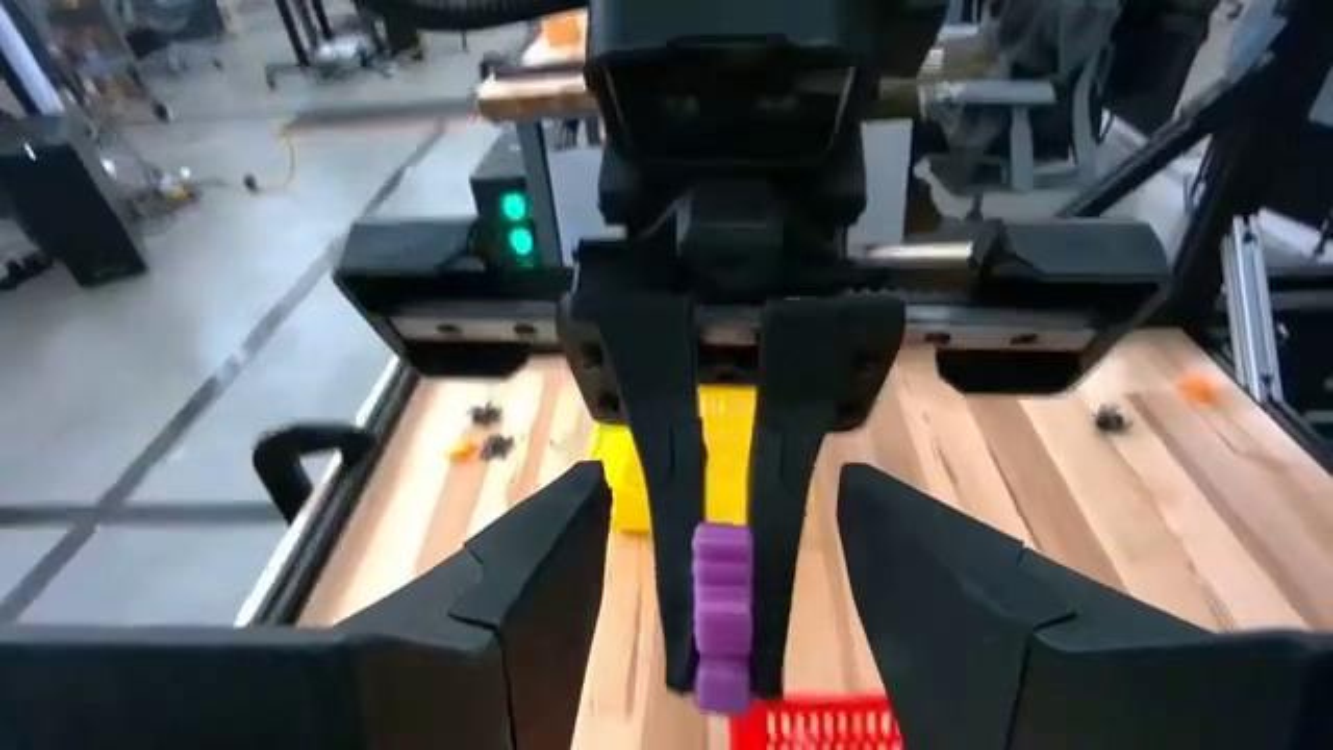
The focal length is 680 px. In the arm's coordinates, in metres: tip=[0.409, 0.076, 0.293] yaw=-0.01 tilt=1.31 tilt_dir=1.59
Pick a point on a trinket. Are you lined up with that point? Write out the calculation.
Trinket: pixel (719, 596)
Where the gripper would land if it went straight down: (739, 579)
Error right in the picture ≈ -0.004 m
Error up in the picture ≈ -0.001 m
Picture right, in the arm's axes = (cos(yaw), sin(yaw)) = (cos(-0.01), sin(-0.01)) = (1.000, -0.010)
Picture up, in the arm's axes = (-sin(yaw), cos(yaw)) = (0.010, 1.000)
Move = error right × picture right + error up × picture up = -0.004 × (1.000, -0.010) + (-0.001) × (0.010, 1.000) = (-0.004, -0.001) m
New position = tip + move = (0.409, 0.076) + (-0.004, -0.001) = (0.405, 0.075) m
Distance to move = √((-0.004)² + (-0.001)²) = 0.004 m
Lined up (within 0.02 m)? 0.004 < 0.02, so yes
